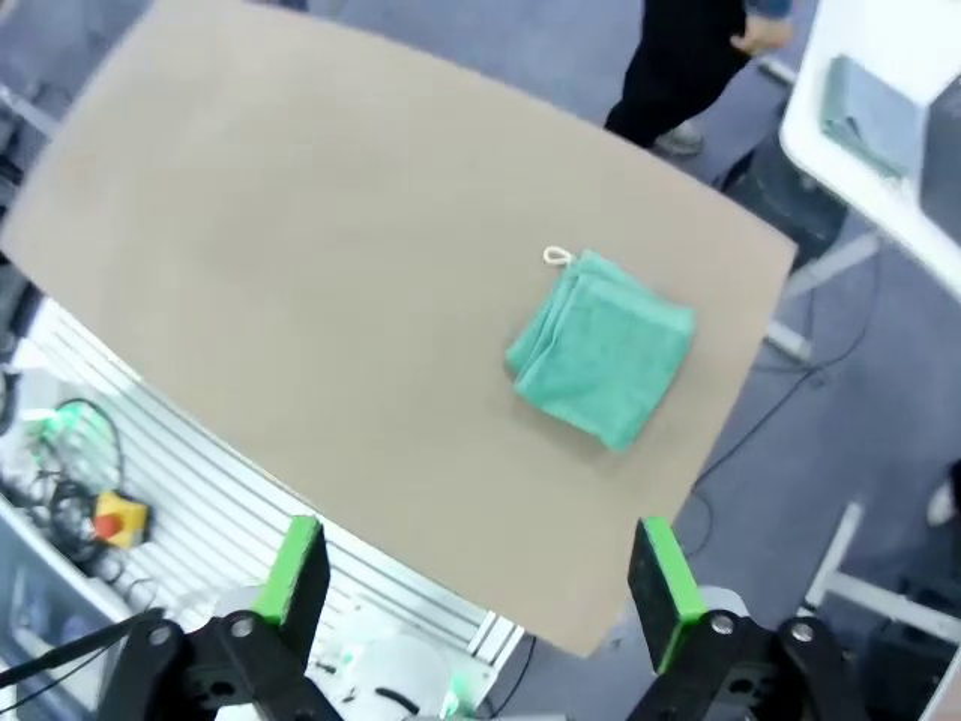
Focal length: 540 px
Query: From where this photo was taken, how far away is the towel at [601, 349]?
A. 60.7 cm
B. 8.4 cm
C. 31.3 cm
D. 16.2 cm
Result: A
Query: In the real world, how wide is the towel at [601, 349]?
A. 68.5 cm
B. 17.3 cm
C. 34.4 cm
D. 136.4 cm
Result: B
